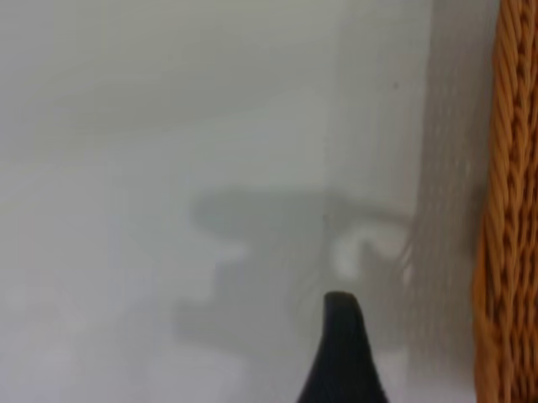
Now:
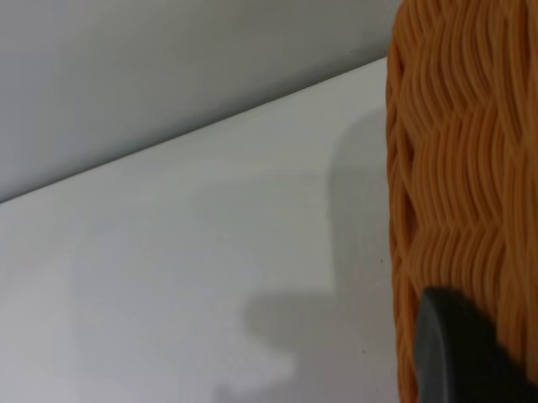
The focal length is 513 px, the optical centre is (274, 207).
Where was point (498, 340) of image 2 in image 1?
on the gripper
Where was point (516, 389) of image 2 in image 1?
on the gripper
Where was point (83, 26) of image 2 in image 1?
out of view
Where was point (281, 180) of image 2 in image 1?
out of view
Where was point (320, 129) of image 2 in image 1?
out of view
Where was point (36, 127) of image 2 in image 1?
out of view
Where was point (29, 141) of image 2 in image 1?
out of view
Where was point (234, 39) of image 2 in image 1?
out of view
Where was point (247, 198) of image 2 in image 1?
out of view
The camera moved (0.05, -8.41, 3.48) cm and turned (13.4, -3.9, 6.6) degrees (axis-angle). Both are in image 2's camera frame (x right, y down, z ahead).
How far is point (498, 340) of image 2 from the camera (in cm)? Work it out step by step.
In image 1: it moves with the camera, so can't triangulate
Depth ≈ 10.1 cm
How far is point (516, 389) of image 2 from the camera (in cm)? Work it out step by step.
In image 1: it moves with the camera, so can't triangulate
Depth ≈ 8.6 cm
